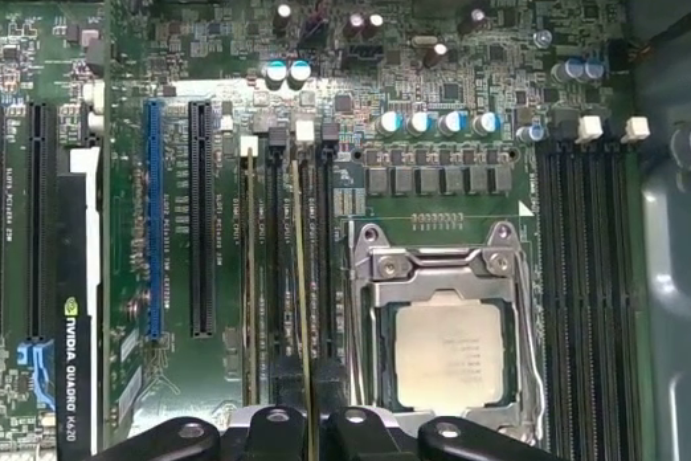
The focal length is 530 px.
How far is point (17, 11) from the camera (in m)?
0.208
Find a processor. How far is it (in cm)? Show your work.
Position in the image: (448, 353)
Endpoints: (393, 354), (503, 354)
Apparent size = 503 - 393 = 110 px
True size: about 4.4 cm
Distance = focal length * true size / apparent size = 530 * 4.4 / 110 = 21.2 cm
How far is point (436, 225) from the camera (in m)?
0.214
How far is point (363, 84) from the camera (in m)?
0.216
